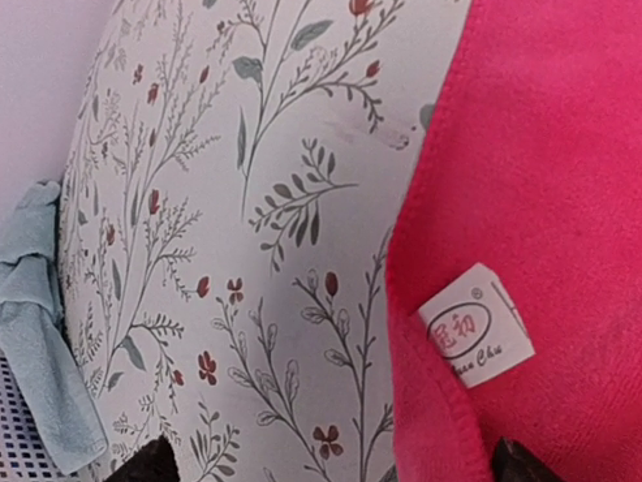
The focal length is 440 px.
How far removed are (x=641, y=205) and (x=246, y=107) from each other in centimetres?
16.0

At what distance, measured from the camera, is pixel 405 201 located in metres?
0.125

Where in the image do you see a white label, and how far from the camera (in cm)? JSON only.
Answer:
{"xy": [475, 325], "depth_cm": 11.4}

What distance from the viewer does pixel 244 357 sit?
0.184m

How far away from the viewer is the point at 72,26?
1.197 feet

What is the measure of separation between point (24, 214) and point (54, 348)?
13.6cm

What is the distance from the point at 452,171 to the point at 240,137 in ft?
0.353

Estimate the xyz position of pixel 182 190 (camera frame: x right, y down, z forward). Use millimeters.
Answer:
(-73, -26, 225)

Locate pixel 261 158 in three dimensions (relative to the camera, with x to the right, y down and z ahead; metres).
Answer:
(-0.025, -0.034, 0.182)

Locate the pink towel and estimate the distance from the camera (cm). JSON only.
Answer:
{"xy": [597, 132], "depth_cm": 9.2}

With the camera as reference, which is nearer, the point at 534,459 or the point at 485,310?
the point at 534,459

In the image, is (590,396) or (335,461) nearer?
(590,396)

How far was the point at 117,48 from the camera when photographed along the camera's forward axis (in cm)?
32.7

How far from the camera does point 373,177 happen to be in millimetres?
142

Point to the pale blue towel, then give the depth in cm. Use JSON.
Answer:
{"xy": [29, 314], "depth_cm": 33.6}

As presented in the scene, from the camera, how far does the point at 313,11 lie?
166mm

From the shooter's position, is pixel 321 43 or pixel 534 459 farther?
pixel 321 43

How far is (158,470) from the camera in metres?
0.084

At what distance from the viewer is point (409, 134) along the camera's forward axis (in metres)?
0.133

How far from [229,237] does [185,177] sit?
0.054m
